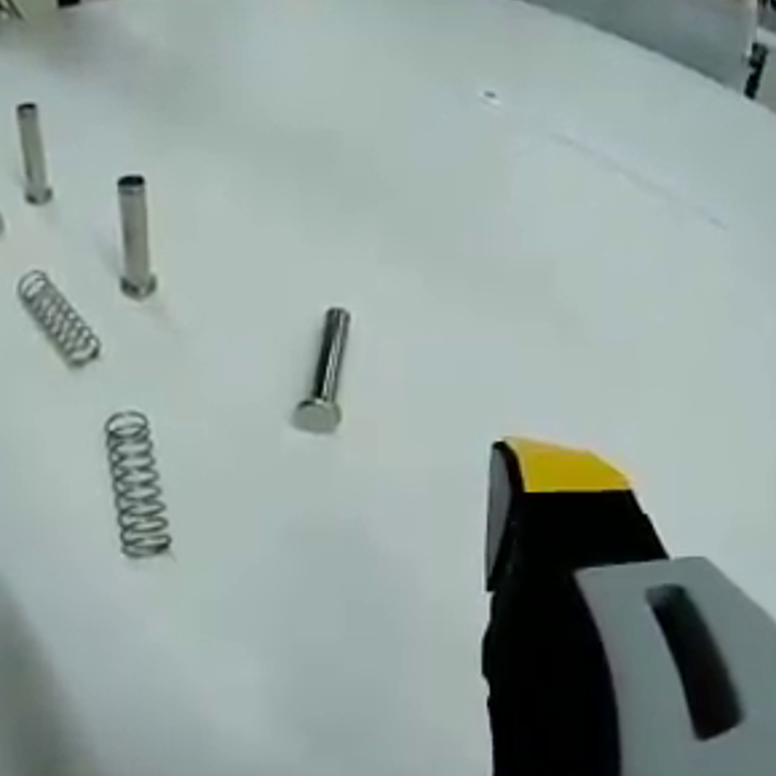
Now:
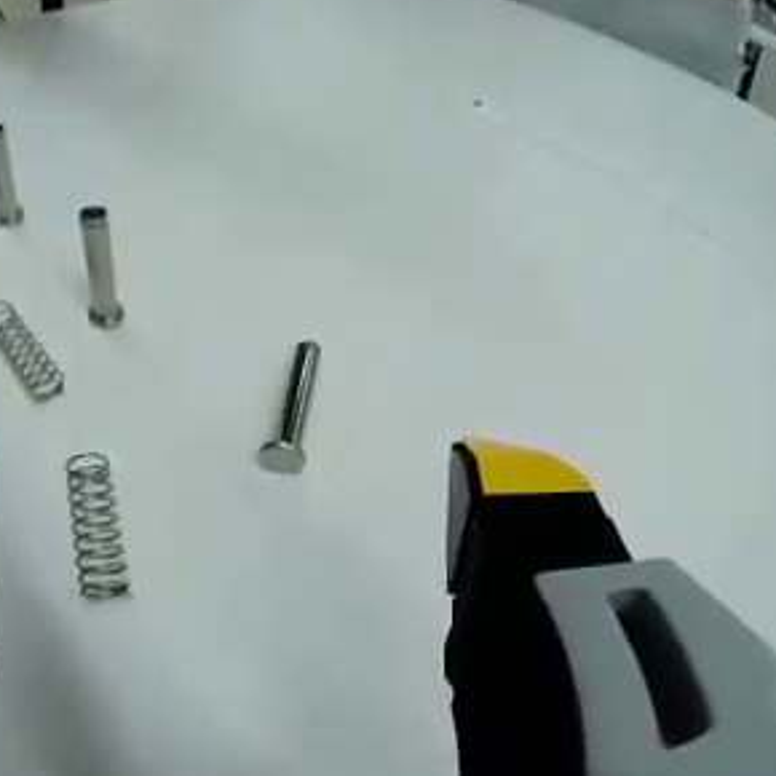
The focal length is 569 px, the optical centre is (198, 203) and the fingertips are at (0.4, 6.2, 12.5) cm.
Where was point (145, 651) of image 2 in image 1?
[184, 613]
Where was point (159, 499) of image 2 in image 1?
[197, 460]
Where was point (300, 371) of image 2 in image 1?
[331, 336]
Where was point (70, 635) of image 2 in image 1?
[111, 596]
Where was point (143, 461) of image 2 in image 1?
[180, 425]
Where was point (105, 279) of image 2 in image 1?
[140, 249]
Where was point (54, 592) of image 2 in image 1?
[95, 550]
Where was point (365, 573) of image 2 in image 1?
[401, 531]
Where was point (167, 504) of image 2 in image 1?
[205, 465]
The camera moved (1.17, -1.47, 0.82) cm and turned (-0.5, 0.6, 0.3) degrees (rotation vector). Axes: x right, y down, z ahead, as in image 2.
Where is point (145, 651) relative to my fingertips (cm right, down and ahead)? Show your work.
Same point in image 1: (184, 613)
Lens distortion: too large to triangulate
Depth ≈ 13.1 cm
Right of the camera ≈ -1.6 cm
Down from the camera ≈ 13.4 cm
Offset = (right, down, depth) - fingertips = (-1.6, 13.4, 13.1) - (0.4, 6.2, 12.5) = (-2.0, 7.2, 0.6) cm
Is that point where the fingertips would close? no
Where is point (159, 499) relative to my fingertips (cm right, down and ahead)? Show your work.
Same point in image 1: (197, 460)
Lens distortion: too large to triangulate
Depth ≈ 17.9 cm
Right of the camera ≈ -1.4 cm
Down from the camera ≈ 10.3 cm
Offset = (right, down, depth) - fingertips = (-1.4, 10.3, 17.9) - (0.4, 6.2, 12.5) = (-1.8, 4.1, 5.4) cm
Is that point where the fingertips would close? no
